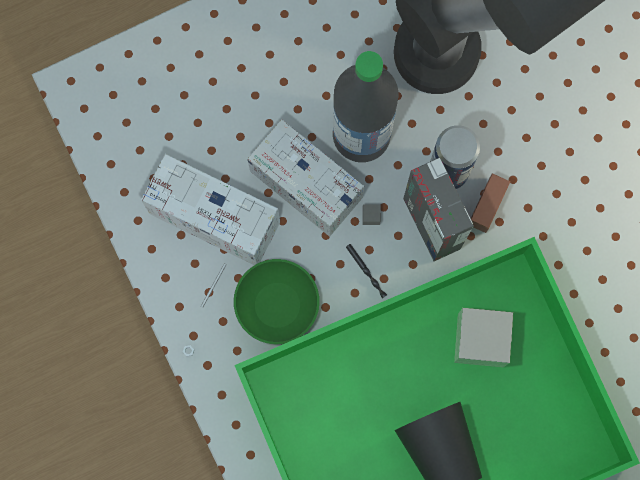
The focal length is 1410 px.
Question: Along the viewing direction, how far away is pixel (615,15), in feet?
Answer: Around 6.1 feet

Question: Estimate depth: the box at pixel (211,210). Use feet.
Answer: Around 5.6 feet

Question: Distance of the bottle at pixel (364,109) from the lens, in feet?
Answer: Around 5.3 feet

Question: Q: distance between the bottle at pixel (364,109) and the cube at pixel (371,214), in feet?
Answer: Around 0.7 feet

